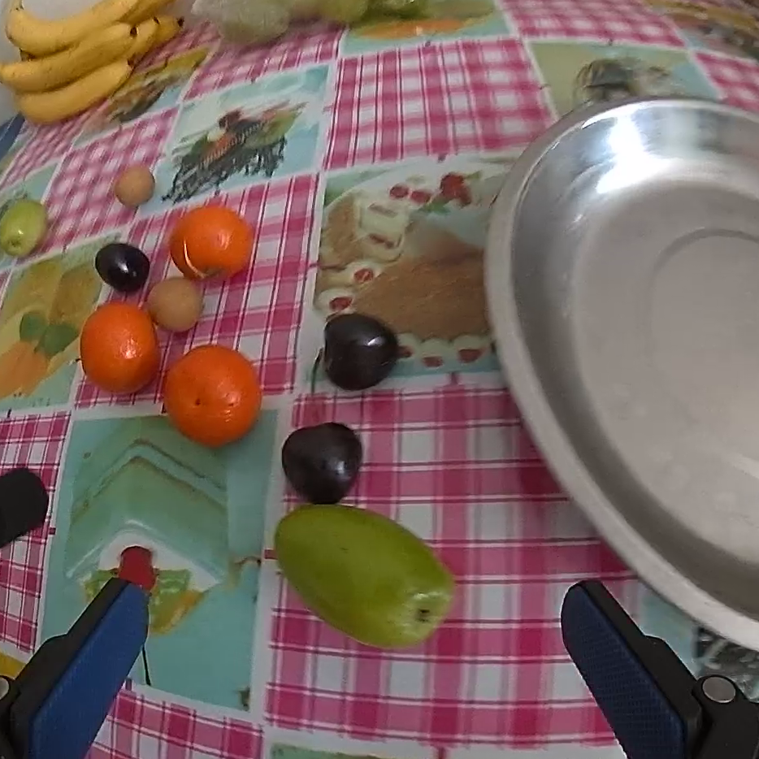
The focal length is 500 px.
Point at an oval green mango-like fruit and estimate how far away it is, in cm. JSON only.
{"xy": [355, 566], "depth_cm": 13.2}
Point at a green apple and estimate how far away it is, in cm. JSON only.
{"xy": [21, 226], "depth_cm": 26.0}
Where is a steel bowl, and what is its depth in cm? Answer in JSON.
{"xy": [730, 339], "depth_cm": 14.6}
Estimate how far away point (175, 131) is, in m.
0.280
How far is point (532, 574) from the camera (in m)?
0.145
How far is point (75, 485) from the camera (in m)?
0.204
